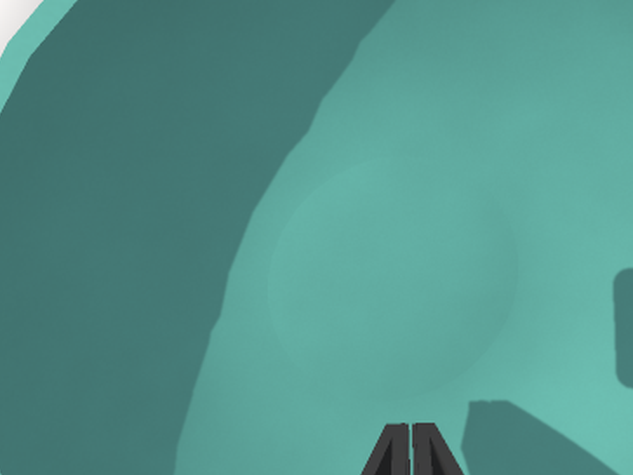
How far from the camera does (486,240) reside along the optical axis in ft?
0.503

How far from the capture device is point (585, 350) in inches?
6.19

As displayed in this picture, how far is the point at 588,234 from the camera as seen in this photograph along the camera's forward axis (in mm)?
150

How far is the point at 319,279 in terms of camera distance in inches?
5.92

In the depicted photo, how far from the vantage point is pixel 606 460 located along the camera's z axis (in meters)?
0.149

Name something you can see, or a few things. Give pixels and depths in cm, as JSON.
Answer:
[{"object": "bowl", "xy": [360, 232], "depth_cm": 14.8}]

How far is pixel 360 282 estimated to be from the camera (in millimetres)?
152

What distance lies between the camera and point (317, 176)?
14.3 centimetres
